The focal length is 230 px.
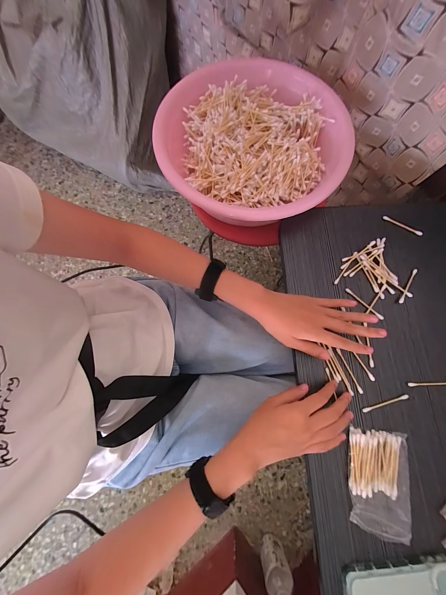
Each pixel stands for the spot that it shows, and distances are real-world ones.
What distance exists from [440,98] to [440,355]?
1.446 ft

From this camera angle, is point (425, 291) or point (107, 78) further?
point (107, 78)

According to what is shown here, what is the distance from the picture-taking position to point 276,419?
0.282 meters

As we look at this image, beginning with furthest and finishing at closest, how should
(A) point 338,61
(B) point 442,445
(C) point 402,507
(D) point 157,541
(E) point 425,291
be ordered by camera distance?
(A) point 338,61 → (E) point 425,291 → (B) point 442,445 → (C) point 402,507 → (D) point 157,541

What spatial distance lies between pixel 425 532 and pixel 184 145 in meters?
0.709

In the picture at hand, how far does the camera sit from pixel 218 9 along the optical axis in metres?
0.629

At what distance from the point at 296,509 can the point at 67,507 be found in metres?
0.720

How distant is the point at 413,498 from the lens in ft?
0.959

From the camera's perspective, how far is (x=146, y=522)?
0.881 ft

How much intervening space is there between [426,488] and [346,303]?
0.857 feet

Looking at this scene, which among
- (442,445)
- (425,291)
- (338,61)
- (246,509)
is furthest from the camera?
(246,509)

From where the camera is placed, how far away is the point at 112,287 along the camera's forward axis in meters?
0.394

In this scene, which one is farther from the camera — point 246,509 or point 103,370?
point 246,509

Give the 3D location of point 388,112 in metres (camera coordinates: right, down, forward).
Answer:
(0.326, -0.363, 0.447)

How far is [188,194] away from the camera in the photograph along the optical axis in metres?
0.362

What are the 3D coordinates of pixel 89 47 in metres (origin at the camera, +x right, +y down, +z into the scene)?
(-0.353, -0.659, 0.599)

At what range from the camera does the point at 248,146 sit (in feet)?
1.309

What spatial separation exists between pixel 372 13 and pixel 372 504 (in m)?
0.746

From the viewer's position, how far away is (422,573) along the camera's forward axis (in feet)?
0.890

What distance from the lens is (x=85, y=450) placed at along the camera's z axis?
23.4 centimetres

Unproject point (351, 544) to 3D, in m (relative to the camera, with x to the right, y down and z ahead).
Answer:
(0.163, 0.312, 0.286)

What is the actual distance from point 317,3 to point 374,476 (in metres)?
0.788

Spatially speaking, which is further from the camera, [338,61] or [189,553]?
[189,553]
